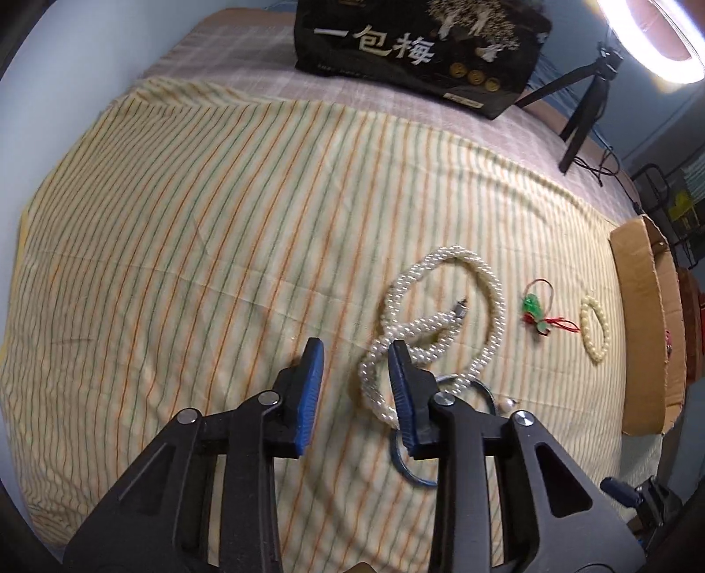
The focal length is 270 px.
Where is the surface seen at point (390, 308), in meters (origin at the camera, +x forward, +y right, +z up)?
(0.144, 0.020, -0.016)

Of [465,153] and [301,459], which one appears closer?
[301,459]

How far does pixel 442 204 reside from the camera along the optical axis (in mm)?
177

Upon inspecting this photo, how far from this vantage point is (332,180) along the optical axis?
163mm

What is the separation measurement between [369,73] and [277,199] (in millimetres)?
172

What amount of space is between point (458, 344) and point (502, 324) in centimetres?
3.6

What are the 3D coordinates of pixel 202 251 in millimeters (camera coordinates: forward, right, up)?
(132, -83, 14)

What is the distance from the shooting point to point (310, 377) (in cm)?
9.1

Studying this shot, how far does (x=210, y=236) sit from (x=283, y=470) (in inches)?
5.14

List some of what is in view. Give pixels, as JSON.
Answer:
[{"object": "white pearl necklace", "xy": [445, 318]}]

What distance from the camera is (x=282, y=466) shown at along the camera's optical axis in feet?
0.356

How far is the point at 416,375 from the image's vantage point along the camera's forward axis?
9.3cm

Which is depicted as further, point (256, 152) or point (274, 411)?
point (256, 152)

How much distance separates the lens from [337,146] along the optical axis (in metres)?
0.173

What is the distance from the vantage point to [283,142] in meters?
0.166

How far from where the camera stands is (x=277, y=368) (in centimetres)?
12.4

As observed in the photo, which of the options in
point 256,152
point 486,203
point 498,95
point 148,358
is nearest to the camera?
point 148,358

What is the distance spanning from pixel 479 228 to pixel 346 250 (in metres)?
0.100
